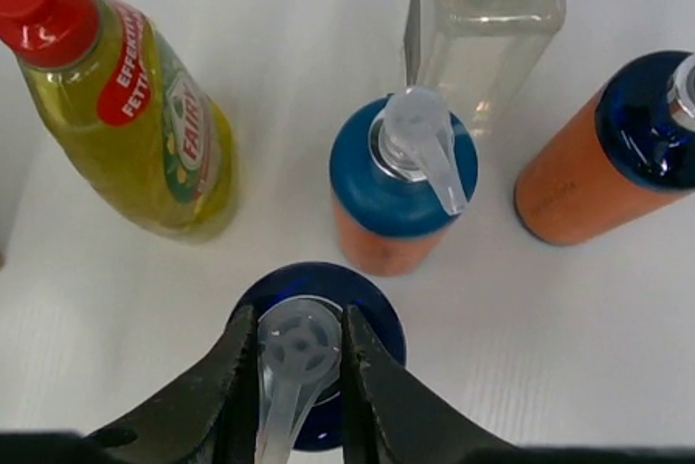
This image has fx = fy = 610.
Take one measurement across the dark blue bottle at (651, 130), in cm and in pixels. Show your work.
Actual span: about 5.3 cm
Opposite edges: (623, 68), (682, 195)
Span in pixels = sqrt((682 - 623)^2 + (195 - 68)^2) = 140 px
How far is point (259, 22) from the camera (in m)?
0.39
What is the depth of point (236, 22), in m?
0.39
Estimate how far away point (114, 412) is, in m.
0.35
